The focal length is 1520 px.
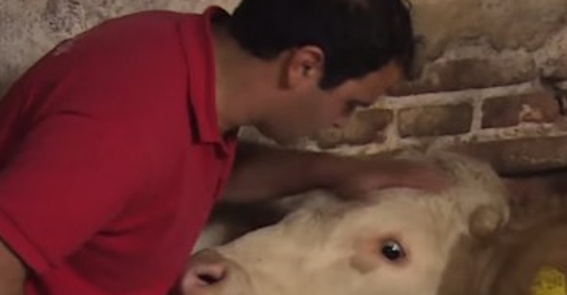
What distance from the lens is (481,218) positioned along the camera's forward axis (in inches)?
85.7

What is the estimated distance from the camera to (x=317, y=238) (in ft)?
6.85

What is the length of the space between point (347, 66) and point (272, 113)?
120mm

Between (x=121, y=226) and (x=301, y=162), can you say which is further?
(x=301, y=162)

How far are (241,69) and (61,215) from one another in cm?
32

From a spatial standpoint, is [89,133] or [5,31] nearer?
[89,133]

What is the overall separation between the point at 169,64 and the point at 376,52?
239mm

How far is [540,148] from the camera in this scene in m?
2.49

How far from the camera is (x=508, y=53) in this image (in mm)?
2461

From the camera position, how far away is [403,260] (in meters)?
2.11

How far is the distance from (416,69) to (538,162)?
27 centimetres

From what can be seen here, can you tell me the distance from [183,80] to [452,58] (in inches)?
30.9

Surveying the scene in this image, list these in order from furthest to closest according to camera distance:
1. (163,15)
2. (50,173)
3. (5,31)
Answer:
(5,31) → (163,15) → (50,173)

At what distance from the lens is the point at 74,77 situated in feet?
5.61

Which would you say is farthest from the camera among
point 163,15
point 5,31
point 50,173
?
point 5,31

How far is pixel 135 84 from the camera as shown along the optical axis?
5.62 feet

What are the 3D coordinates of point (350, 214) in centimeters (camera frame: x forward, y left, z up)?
(211, -9, -9)

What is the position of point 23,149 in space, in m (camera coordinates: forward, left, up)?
(1.62, 0.27, 0.00)

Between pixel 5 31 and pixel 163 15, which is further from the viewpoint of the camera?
pixel 5 31

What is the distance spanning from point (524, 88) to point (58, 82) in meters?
1.00

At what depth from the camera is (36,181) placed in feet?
5.17

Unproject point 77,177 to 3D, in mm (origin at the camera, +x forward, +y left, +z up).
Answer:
(1595, 214, -31)

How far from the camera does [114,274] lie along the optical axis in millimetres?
1837
